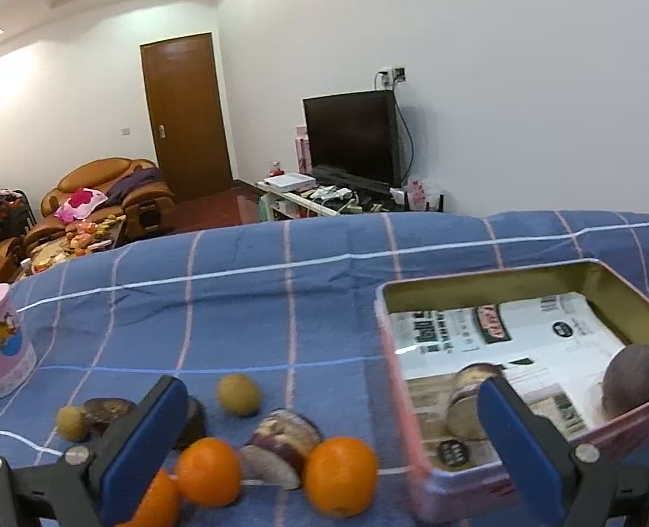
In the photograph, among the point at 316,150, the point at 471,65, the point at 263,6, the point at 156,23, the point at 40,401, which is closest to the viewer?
the point at 40,401

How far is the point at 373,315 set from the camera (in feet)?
0.888

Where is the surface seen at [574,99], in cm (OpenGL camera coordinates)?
(77.1, 52.3, -80.2)

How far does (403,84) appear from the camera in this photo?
145.5 cm

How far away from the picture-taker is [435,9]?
3.690 feet

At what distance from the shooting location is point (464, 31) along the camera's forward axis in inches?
41.72

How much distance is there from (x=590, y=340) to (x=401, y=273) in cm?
16.9

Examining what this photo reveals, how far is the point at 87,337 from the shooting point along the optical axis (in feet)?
0.934

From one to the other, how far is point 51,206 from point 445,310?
13.036ft

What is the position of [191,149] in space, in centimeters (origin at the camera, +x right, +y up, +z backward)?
(-162.8, 140.8, -394.9)

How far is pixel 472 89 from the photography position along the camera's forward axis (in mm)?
1143

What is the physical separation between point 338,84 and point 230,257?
1928 mm

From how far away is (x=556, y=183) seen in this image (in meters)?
0.969

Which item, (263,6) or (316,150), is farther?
(263,6)

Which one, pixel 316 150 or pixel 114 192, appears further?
pixel 114 192

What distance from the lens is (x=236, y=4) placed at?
2868mm

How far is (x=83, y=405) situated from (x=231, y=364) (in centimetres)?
11.6
